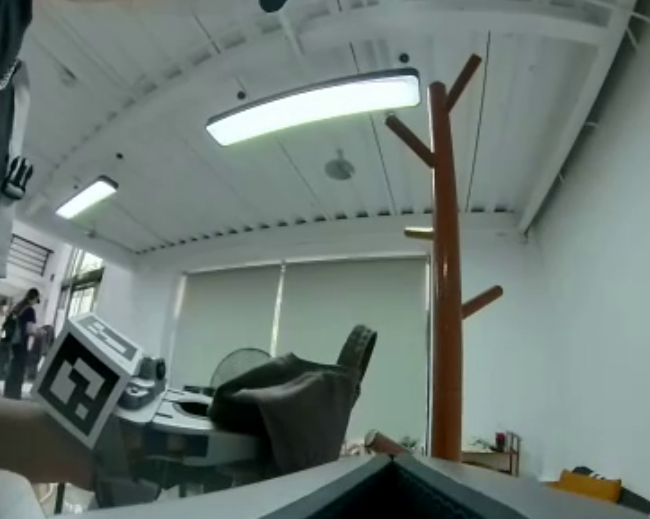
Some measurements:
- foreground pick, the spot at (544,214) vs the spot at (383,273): spot at (544,214)
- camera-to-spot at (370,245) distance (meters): 2.88
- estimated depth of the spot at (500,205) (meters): 2.30
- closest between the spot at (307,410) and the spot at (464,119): spot at (307,410)
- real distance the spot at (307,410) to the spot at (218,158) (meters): 2.52
